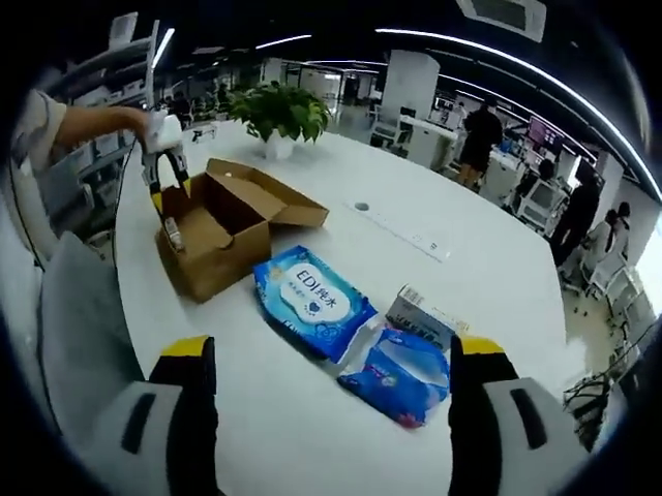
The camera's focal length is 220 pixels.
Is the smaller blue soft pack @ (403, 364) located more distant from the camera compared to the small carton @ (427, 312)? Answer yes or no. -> no
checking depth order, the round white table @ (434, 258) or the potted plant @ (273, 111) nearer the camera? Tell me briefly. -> the round white table
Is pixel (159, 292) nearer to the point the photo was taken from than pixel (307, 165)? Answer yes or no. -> yes
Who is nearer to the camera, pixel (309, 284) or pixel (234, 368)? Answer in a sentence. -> Pixel (234, 368) is nearer the lens.
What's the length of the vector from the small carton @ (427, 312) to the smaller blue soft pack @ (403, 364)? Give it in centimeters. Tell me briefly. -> Around 8.5 centimetres.
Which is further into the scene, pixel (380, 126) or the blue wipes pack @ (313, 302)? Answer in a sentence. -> My answer is pixel (380, 126).
